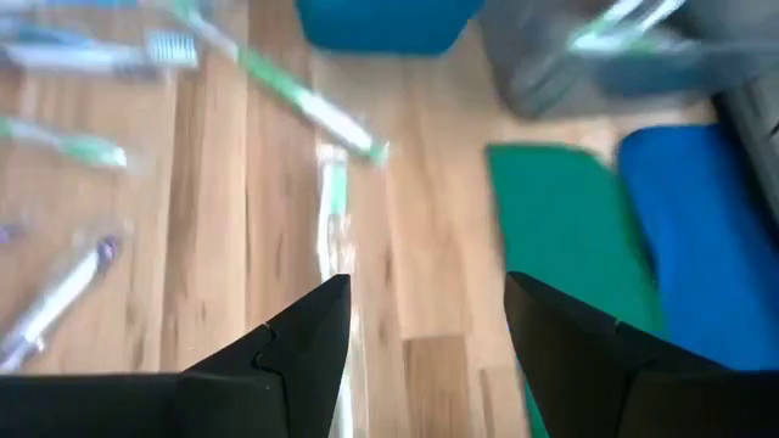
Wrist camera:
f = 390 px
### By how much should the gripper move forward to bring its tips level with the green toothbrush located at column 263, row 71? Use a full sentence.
Counting only the direction the gripper points, the green toothbrush located at column 263, row 71 is ahead of the jaw tips by 19 cm.

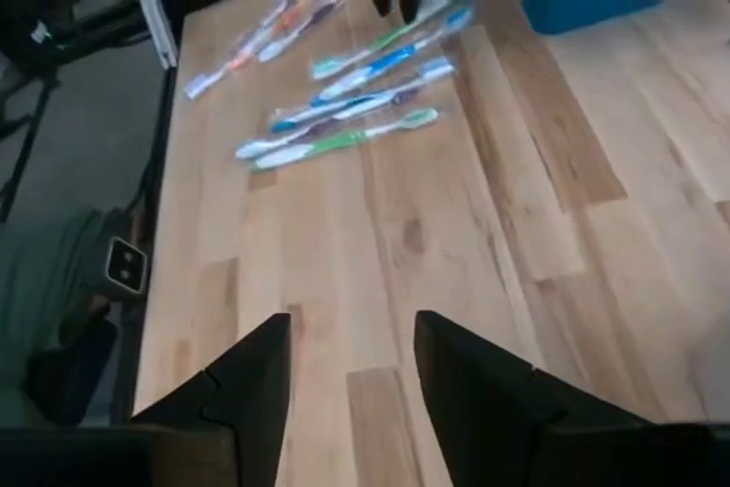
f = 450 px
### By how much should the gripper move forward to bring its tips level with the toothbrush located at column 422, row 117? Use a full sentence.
Counting only the direction the gripper points, the toothbrush located at column 422, row 117 is ahead of the jaw tips by 33 cm.

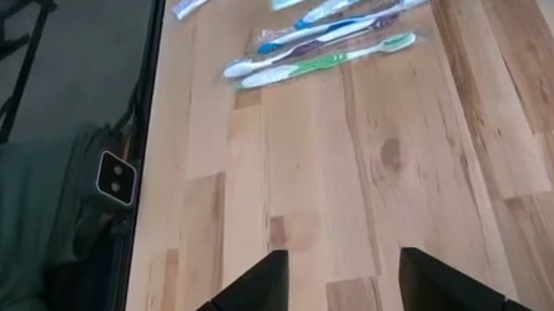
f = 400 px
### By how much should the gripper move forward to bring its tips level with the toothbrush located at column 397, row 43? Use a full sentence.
Counting only the direction the gripper points, the toothbrush located at column 397, row 43 is ahead of the jaw tips by 32 cm.

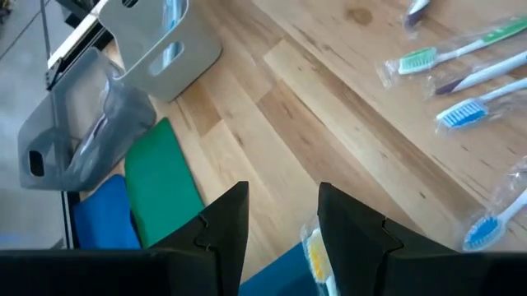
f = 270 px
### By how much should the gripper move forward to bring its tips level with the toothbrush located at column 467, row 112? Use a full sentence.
Counting only the direction the gripper points, the toothbrush located at column 467, row 112 is ahead of the jaw tips by 11 cm.

